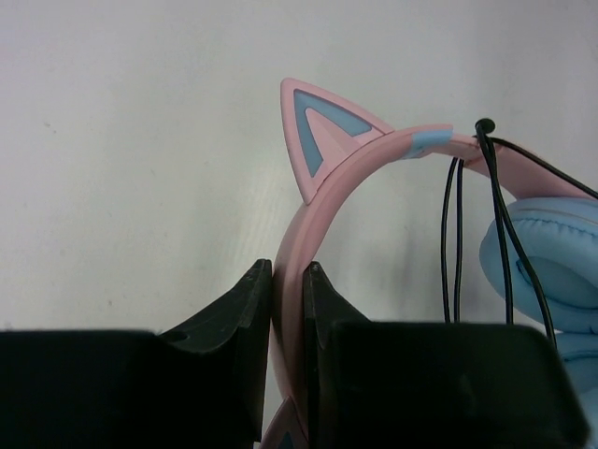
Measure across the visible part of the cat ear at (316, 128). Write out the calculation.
Physical size ≈ 3.7 cm
Edges: (281, 87), (343, 159)
Apparent size = sqrt((343 - 281)^2 + (159 - 87)^2) = 95 px
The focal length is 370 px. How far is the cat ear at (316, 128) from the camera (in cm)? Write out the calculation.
Distance = focal length * physical size / apparent size = 370 * 3.7 / 95 = 14.4 cm
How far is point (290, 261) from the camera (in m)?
0.129
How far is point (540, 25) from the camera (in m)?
0.377
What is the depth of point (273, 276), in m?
0.135
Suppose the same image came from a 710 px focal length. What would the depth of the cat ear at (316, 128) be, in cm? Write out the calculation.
Distance = focal length * physical size / apparent size = 710 * 3.7 / 95 = 27.7 cm
